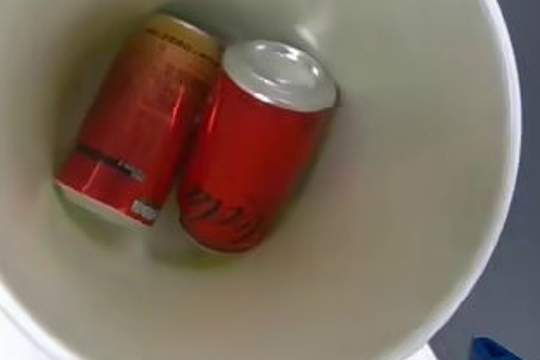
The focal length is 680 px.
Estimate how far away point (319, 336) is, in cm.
27.6
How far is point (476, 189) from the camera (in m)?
0.269
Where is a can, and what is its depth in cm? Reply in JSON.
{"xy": [146, 115], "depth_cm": 35.8}
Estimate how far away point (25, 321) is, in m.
0.219
